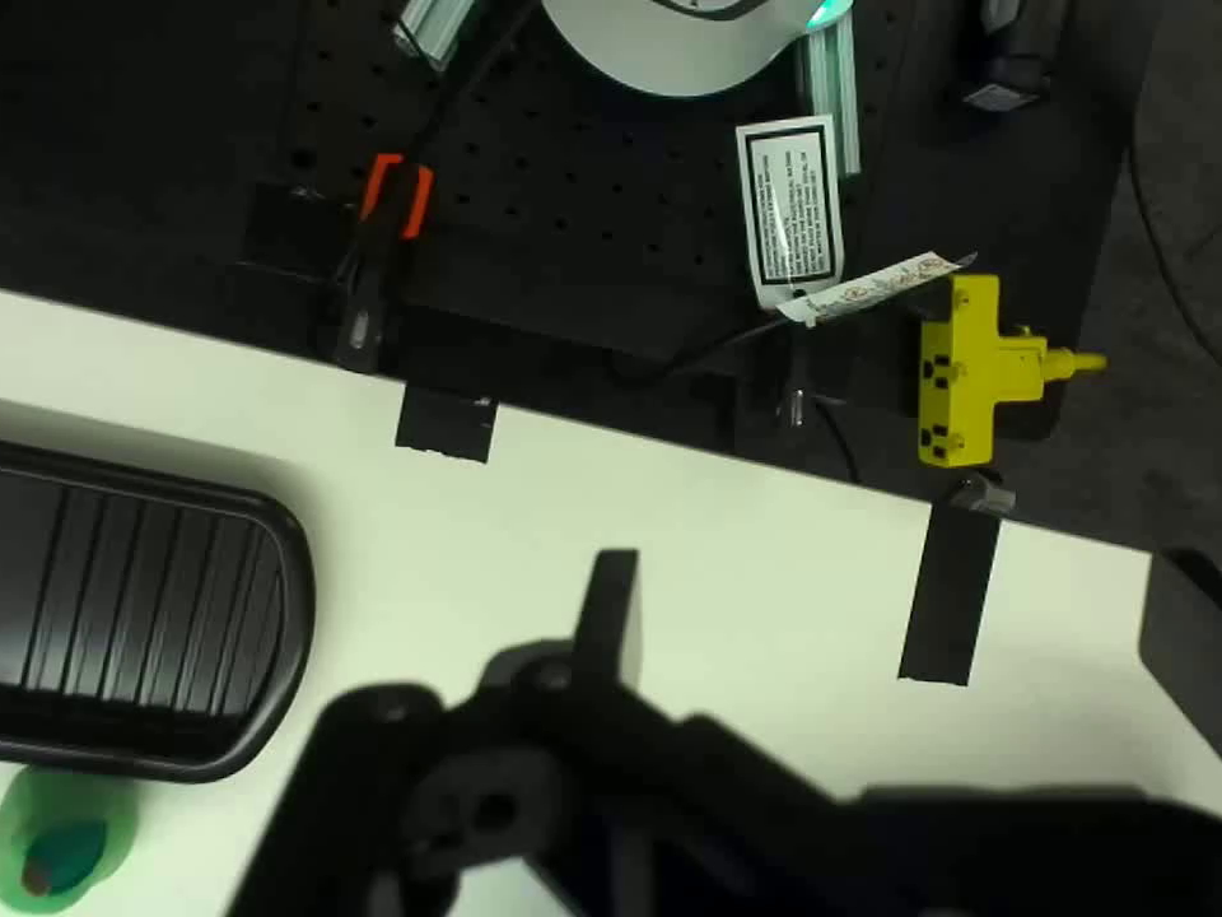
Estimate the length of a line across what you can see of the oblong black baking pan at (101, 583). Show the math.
Real size ≈ 15.4 cm
Opposite edges: (69, 768), (109, 465)
Apparent size = √((109 − 69)² + (768 − 465)²) = 306 px
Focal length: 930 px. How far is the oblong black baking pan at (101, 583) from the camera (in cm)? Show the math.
Distance from the camera = focal length × real size / apparent size = 930 × 15.4 / 306 = 46.8 cm
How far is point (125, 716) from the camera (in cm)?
48.8
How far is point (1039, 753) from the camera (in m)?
0.62
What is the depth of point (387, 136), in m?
0.48
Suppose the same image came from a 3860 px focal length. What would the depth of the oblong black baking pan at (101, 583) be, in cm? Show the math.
Distance from the camera = focal length × real size / apparent size = 3860 × 15.4 / 306 = 194.3 cm
